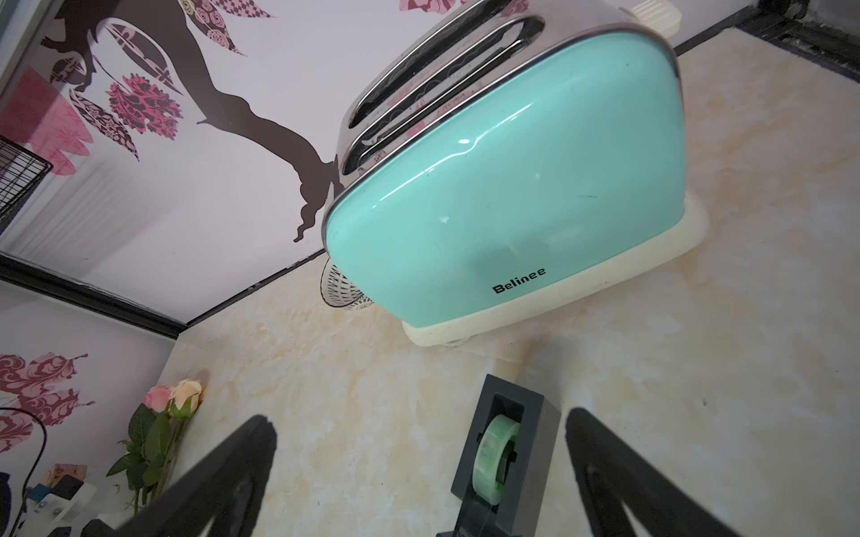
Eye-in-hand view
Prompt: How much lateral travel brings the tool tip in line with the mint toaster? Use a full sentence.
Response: The sideways correction needed to align the end effector with the mint toaster is 6.0 centimetres to the right.

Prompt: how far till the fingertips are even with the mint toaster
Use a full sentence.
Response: The gripper's remaining advance to be level with the mint toaster is 12.7 centimetres.

